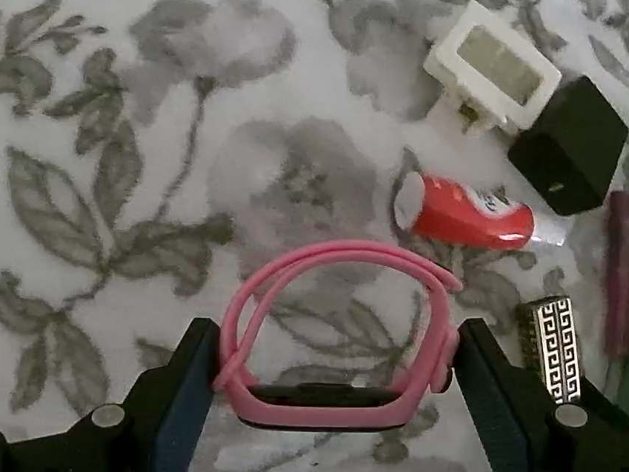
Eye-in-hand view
Tell me which of the floral cloth at pixel (87,34) and the pink watch at pixel (305,405) sits nearer to the lens. -> the pink watch
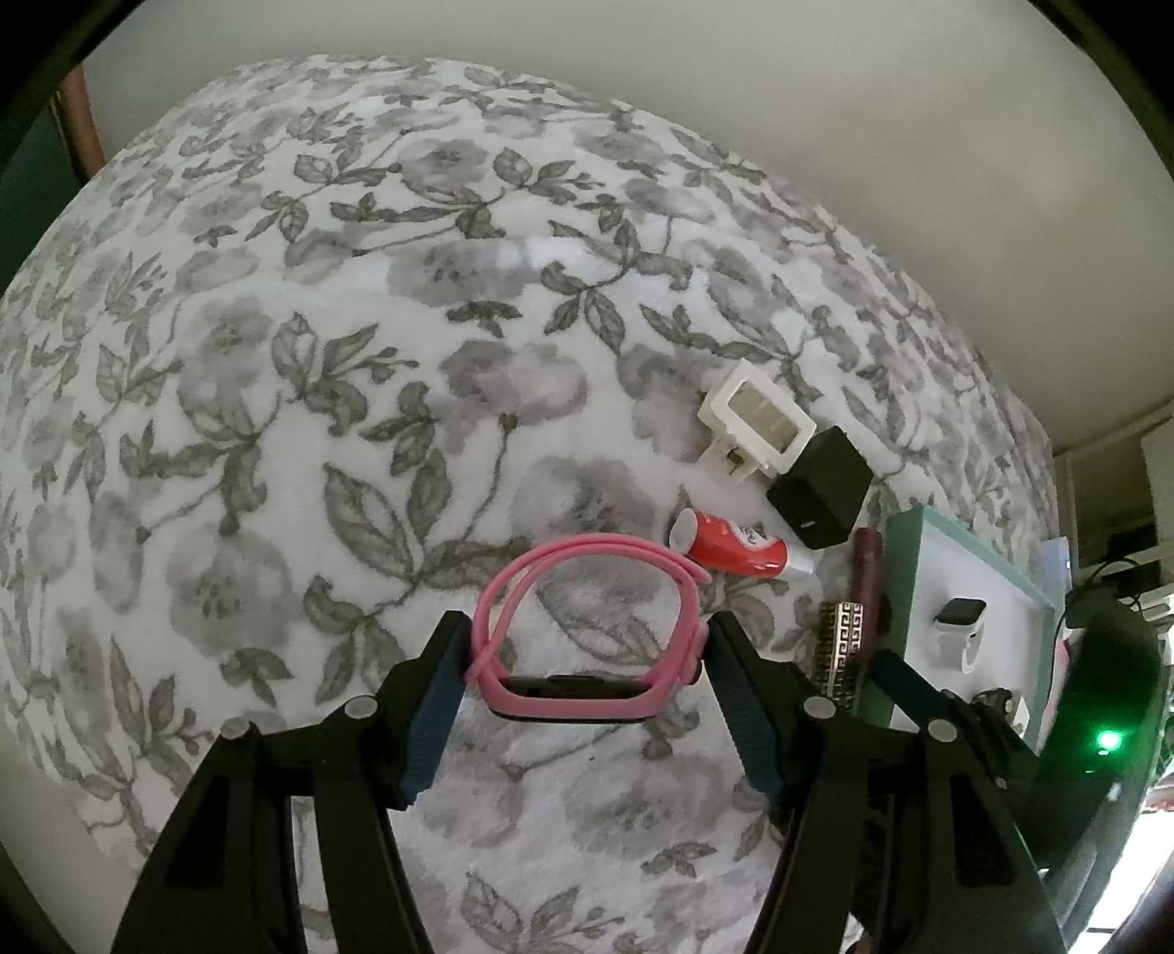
Tell me which of the pink watch at pixel (515,697) and the red tube at pixel (711,541) sits nearer to the lens. -> the pink watch
